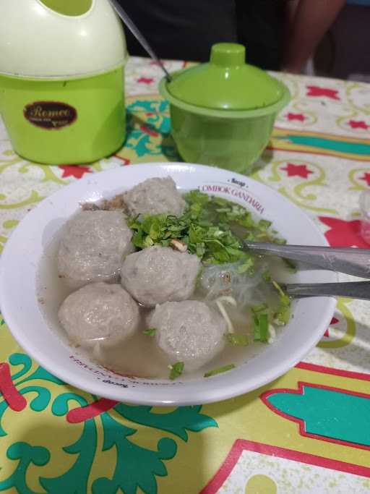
<question>Give me a length estimate for the green jar lid at (226,82). Measure in millimeters. Leave out the unit.</question>
<answer>92</answer>
<question>In the real world, how wide is the beef meatball at (99,314)? Measure in millimeters. Leave out the unit.</question>
<answer>37</answer>
<question>Of the two, the green plastic body at (222,132) and the beef meatball at (99,314), which one is farther back?</question>
<answer>green plastic body</answer>
